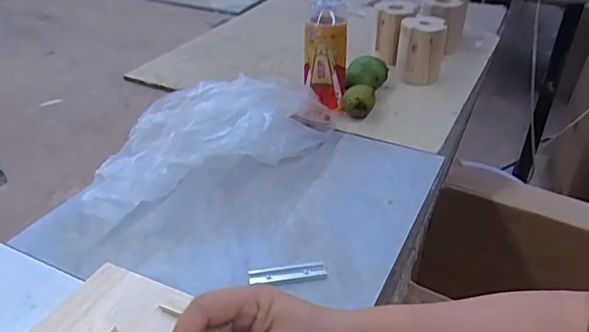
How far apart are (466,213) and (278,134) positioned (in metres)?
0.382

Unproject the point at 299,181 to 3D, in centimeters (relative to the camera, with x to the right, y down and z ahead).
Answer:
(0.6, 1.9, 63.9)

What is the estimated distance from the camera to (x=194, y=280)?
1.687 ft

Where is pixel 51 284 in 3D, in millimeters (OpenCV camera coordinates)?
(-247, 120, 504)

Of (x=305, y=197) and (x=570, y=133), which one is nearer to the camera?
(x=305, y=197)

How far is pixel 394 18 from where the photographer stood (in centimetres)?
91.4

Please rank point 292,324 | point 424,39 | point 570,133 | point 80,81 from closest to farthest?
point 292,324 < point 424,39 < point 80,81 < point 570,133

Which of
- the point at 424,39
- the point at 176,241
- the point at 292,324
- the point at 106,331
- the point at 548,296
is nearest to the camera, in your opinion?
the point at 292,324

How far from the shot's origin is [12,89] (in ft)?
2.817

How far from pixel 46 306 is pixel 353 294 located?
30.0 cm

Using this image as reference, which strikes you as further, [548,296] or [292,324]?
[548,296]

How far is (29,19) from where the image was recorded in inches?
46.43

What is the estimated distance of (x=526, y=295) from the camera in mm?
358

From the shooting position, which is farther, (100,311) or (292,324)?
(100,311)

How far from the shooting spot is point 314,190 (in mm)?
618

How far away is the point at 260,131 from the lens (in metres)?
0.606

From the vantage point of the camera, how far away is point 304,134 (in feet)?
2.202

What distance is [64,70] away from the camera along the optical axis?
96.2cm

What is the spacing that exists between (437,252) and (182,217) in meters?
0.497

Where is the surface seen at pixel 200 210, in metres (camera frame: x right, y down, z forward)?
(-0.113, 0.054, 0.601)

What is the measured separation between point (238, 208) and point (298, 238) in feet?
0.301

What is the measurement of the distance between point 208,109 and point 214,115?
0.015 meters
